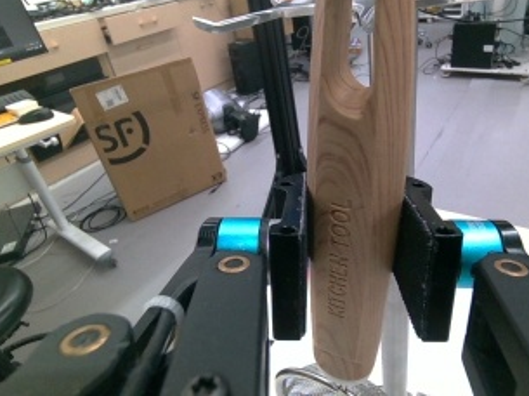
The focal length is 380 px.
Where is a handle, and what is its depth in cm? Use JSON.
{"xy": [359, 113], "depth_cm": 8.4}
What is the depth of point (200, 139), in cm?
187.0
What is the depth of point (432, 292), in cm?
8.0
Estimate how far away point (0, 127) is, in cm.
125.9
